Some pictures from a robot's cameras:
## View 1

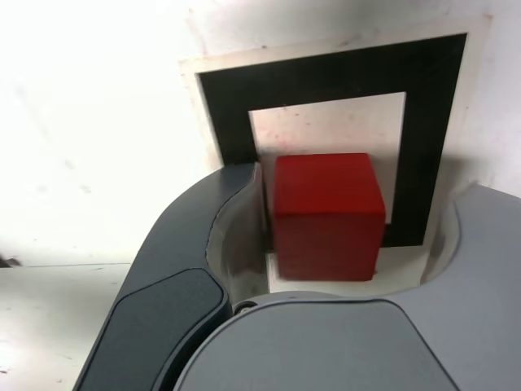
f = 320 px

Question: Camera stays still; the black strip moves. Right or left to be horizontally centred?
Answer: left

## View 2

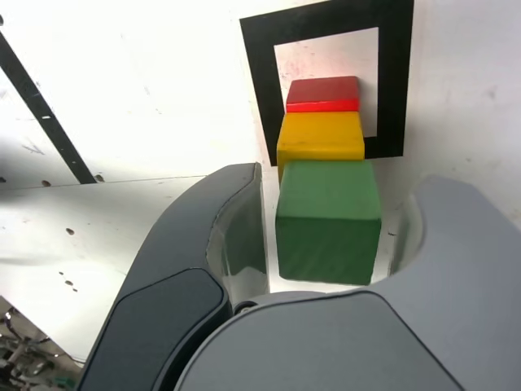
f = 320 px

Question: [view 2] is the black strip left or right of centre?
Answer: left

